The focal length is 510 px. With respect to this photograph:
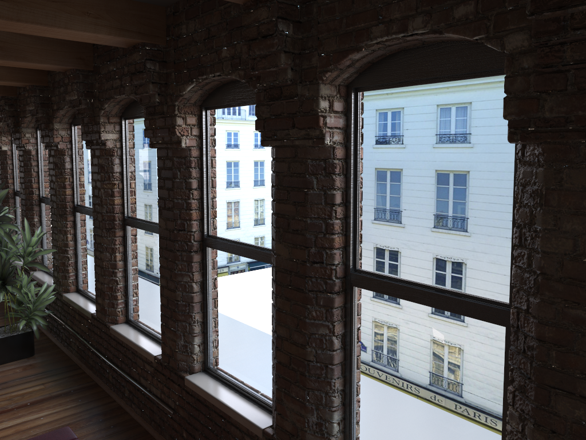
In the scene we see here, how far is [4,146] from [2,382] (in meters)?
4.27

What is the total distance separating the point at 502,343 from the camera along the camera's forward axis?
2.06 metres

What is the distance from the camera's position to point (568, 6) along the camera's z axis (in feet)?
4.89

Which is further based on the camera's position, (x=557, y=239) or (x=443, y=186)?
(x=443, y=186)

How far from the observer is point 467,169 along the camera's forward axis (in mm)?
2166

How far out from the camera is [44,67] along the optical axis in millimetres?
4615

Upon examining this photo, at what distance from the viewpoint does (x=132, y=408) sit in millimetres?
4593

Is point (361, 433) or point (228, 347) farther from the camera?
point (228, 347)

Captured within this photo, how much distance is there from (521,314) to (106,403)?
13.7 feet

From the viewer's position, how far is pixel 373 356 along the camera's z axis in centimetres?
260

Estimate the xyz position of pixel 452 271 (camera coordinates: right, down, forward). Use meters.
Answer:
(0.71, 0.33, 2.24)

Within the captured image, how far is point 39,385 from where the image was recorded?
203 inches

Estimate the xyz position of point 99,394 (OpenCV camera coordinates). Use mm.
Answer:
(-1896, 1934, 4961)

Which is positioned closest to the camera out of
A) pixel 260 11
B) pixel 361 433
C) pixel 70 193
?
pixel 260 11

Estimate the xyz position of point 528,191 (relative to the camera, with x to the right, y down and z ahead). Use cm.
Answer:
(84, -2, 182)

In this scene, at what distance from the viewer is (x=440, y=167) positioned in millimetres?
2264

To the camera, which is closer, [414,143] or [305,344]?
[414,143]

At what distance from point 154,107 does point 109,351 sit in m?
2.61

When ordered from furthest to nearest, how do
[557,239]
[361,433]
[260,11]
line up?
1. [361,433]
2. [260,11]
3. [557,239]

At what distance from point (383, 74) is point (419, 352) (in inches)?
52.3

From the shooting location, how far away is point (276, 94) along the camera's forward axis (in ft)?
8.74

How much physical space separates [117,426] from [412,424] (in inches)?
118

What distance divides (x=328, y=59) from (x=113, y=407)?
12.9 feet
